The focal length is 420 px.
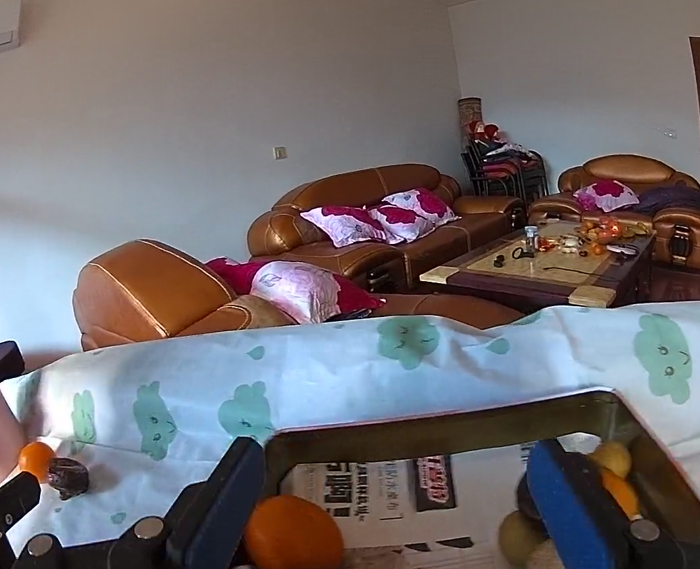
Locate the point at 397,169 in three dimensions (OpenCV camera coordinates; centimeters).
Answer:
(38.0, -97.3, 340.4)

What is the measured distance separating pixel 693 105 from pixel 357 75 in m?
3.202

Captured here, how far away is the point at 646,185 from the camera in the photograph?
293.1 centimetres

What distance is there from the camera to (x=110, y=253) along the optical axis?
4.288 feet

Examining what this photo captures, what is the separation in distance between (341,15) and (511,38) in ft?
6.377

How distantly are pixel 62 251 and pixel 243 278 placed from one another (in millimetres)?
1301

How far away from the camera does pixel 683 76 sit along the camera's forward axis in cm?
265.7

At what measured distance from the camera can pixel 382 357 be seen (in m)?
0.262

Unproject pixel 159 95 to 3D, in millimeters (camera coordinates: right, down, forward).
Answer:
(-1193, -1191, 2197)

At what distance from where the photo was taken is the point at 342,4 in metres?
3.085

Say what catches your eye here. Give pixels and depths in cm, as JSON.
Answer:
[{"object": "pink box", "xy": [652, 443], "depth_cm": 14.7}]

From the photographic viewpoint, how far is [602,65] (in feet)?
10.472

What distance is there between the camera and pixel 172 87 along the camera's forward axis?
224.9 centimetres

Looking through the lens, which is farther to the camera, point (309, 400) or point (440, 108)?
point (440, 108)

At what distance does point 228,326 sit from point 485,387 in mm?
946

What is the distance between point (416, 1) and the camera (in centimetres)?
370.8

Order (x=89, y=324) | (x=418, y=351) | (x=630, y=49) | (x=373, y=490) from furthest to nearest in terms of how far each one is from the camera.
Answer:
(x=630, y=49) → (x=89, y=324) → (x=418, y=351) → (x=373, y=490)

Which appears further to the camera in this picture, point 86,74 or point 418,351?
point 86,74
